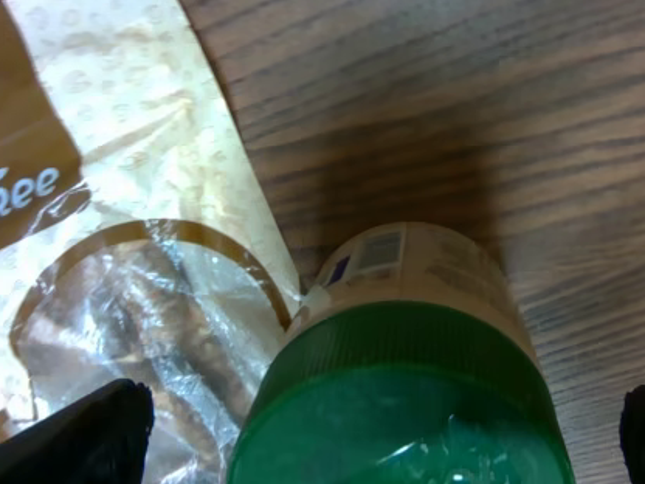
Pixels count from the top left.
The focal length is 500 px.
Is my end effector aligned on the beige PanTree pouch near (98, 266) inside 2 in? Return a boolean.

false

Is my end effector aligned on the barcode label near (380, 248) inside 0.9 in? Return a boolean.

true

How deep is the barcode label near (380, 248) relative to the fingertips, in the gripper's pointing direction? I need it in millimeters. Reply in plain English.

The remaining forward travel before the fingers are even with the barcode label near (380, 248) is 48 mm.

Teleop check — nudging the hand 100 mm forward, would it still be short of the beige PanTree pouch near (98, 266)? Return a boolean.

false

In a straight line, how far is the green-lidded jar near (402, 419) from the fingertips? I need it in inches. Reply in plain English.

Measured from the fingertips, the green-lidded jar near (402, 419) is 0.6 in away.

